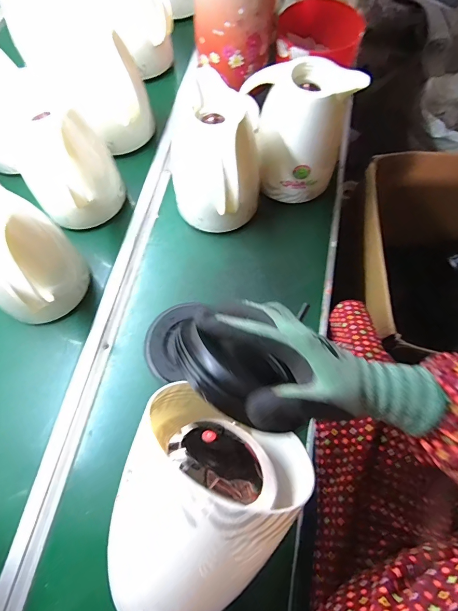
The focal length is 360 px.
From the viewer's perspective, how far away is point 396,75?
68.10 inches

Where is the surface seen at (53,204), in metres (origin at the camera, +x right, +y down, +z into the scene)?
(-0.309, -0.178, 0.628)

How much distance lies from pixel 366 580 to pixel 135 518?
0.690ft

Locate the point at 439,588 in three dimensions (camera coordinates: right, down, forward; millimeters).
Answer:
(158, 213, 270)

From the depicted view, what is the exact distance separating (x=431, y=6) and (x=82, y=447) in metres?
1.852

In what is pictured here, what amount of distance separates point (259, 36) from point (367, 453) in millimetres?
792

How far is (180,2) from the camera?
2.994 feet

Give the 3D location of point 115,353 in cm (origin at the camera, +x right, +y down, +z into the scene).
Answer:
(-18.6, 8.0, 58.8)

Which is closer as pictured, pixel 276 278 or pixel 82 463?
pixel 82 463

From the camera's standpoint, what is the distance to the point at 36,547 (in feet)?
1.577

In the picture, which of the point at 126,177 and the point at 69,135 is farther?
the point at 126,177

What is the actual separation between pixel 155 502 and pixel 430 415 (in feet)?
0.847

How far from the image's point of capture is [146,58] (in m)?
0.804

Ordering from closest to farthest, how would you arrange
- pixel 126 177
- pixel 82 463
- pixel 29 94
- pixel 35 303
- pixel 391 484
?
pixel 391 484, pixel 35 303, pixel 82 463, pixel 29 94, pixel 126 177

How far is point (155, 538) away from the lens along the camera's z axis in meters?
0.327

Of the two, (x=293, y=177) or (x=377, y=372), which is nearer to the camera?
(x=377, y=372)

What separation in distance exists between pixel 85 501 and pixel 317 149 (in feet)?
2.158

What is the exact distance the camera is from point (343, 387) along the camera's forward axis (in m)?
0.296

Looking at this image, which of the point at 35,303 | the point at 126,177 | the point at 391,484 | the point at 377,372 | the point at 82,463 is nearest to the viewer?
the point at 377,372

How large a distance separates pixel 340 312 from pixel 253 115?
349 millimetres

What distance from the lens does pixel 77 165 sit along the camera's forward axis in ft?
1.855

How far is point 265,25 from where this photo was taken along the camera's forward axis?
72.8cm

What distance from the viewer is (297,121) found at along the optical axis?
0.560 meters
